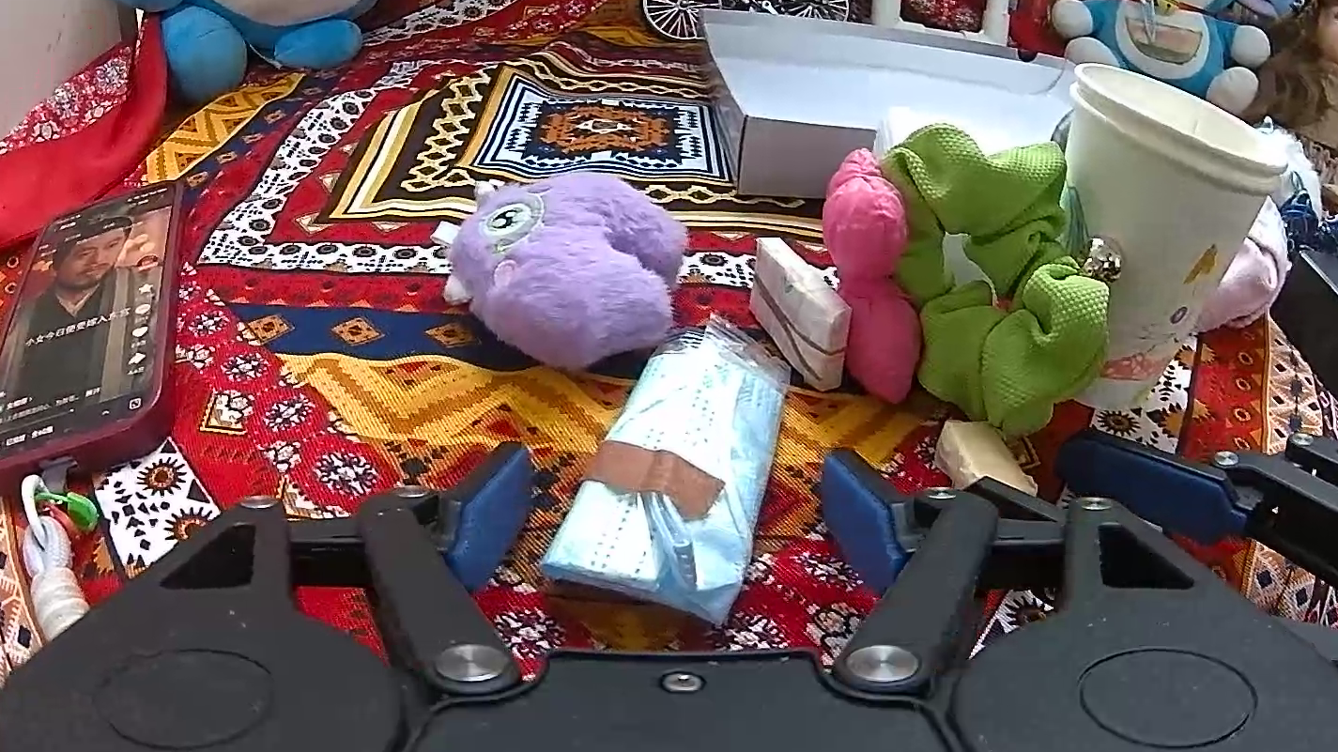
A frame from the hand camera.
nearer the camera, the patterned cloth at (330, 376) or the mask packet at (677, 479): mask packet
